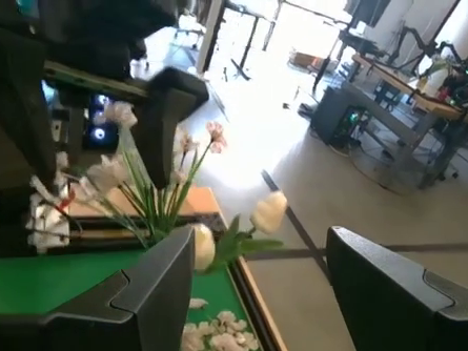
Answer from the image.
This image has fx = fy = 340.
Operator: Please estimate how far the flower near (267, 214) lies ahead of the gripper tips along its pointing axis. No need to be exact.
Robot: 196mm.
